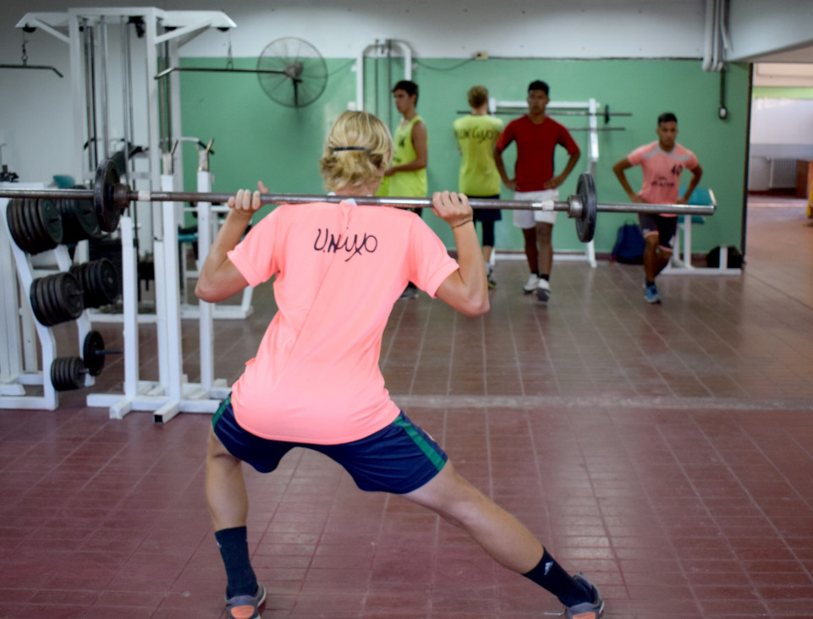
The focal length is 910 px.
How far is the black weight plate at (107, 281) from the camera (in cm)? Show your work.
Endpoints: (105, 257), (114, 303)
Real span: about 24.9 cm
Span in pixels = sqrt((114 - 105)^2 + (303 - 257)^2) = 47 px
Distance from the camera = focal length * real span / span in pixels = 910 * 24.9 / 47 = 482.1 cm
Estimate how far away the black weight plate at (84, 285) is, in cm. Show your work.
Endpoints: (78, 264), (86, 308)
Real span: about 23.6 cm
Span in pixels = sqrt((86 - 78)^2 + (308 - 264)^2) = 45 px
Distance from the camera = focal length * real span / span in pixels = 910 * 23.6 / 45 = 477.2 cm
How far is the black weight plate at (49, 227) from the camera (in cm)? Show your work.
Endpoints: (47, 199), (54, 248)
Real span: about 24.2 cm
Span in pixels = sqrt((54 - 47)^2 + (248 - 199)^2) = 49 px
Distance from the camera = focal length * real span / span in pixels = 910 * 24.2 / 49 = 449.4 cm
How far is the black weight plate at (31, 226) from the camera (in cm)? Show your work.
Endpoints: (30, 198), (33, 254)
Real span: about 26.9 cm
Span in pixels = sqrt((33 - 30)^2 + (254 - 198)^2) = 56 px
Distance from the camera = focal length * real span / span in pixels = 910 * 26.9 / 56 = 437.1 cm
